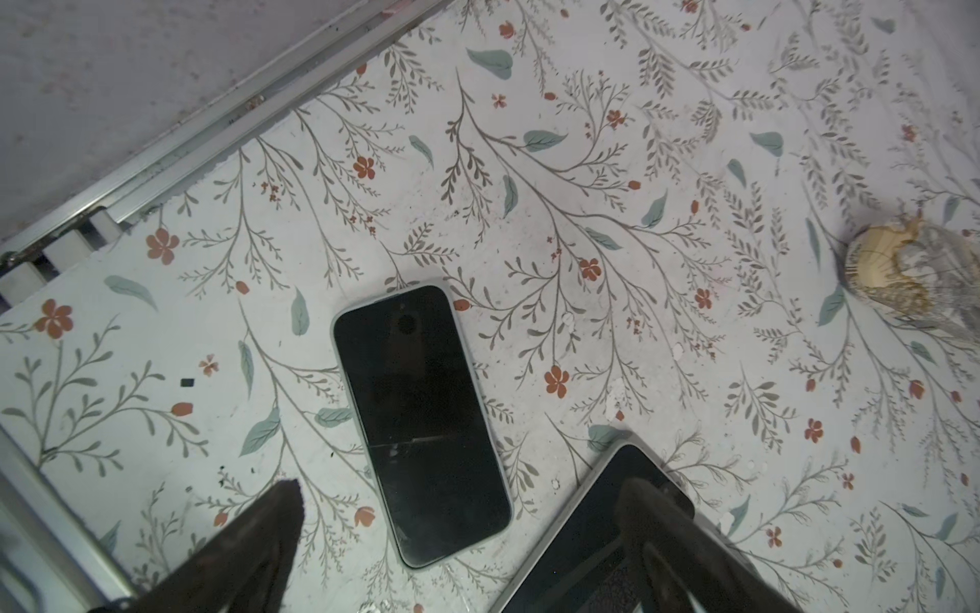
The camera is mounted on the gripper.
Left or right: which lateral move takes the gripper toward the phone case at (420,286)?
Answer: Left
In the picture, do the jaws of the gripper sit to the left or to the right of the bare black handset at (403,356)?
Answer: Right
